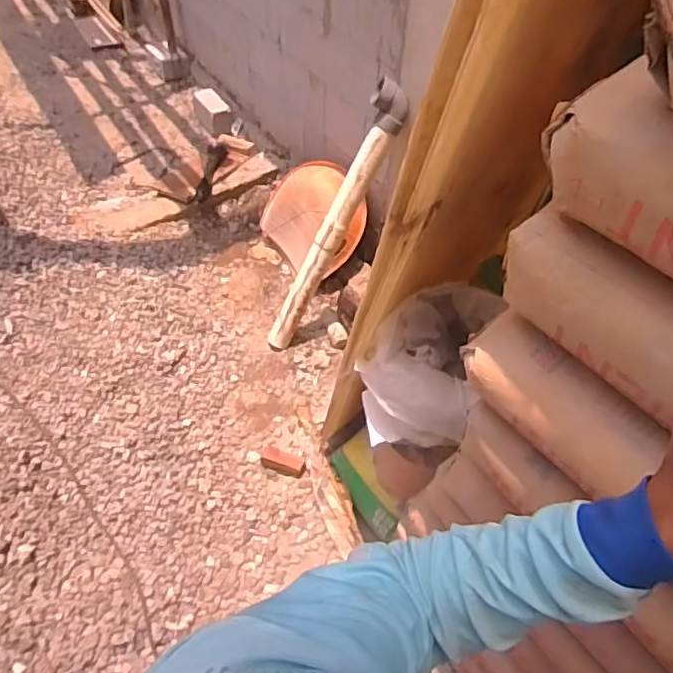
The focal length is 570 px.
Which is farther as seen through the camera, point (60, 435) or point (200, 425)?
point (200, 425)

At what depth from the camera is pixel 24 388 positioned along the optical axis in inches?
61.89

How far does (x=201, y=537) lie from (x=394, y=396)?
775 millimetres

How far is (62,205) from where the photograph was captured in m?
2.498

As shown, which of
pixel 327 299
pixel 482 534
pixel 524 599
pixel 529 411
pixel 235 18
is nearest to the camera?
pixel 524 599

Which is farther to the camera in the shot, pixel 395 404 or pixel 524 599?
pixel 395 404

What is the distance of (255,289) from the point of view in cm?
221.7

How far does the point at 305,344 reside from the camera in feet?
6.641

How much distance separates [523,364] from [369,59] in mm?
1434

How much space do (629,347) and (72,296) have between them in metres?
1.802

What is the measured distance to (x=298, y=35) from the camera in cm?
210.4

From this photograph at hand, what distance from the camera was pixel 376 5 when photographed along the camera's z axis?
163.7 cm

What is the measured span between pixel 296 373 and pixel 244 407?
20.8 cm

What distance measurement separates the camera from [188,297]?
214.0cm

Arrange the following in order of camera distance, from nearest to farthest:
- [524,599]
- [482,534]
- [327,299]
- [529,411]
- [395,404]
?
[524,599]
[482,534]
[529,411]
[395,404]
[327,299]

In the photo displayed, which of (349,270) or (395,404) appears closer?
(395,404)

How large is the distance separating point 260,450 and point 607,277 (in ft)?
4.502

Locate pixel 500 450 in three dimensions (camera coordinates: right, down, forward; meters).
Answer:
(0.220, 0.153, 0.746)

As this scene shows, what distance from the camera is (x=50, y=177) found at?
102.62 inches

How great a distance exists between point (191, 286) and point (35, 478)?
96.8cm

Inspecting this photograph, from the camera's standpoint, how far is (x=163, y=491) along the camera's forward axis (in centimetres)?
153.5

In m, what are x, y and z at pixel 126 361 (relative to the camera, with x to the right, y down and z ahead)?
(-0.641, 0.077, 1.759)

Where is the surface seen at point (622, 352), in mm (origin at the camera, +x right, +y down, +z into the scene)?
(277, 16, 535)
